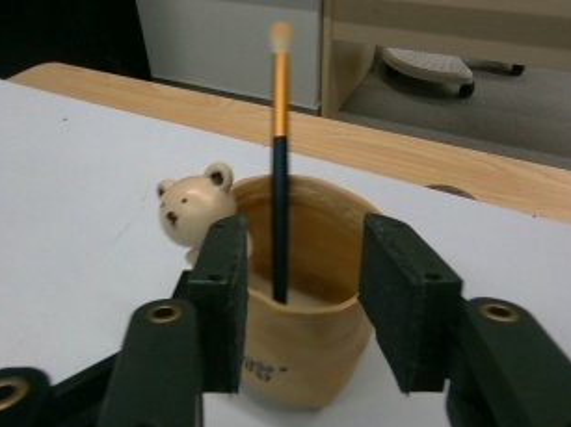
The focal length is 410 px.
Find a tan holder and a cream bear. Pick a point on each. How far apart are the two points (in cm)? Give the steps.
Tan holder: pixel (300, 348), depth ~ 14.1 cm
Cream bear: pixel (196, 208), depth ~ 13.0 cm
Gap in the image plane ~ 5.9 cm
Depth gap = 14.1 - 13.0 = 1.1 cm
Total distance = sqrt(gap in the image plane**2 + depth gap**2) = sqrt(5.9**2 + 1.1**2) = 6.0 cm
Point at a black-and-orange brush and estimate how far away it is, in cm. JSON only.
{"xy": [279, 168], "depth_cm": 15.9}
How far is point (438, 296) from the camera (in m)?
0.071
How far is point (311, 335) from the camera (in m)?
0.134
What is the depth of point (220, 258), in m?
0.084
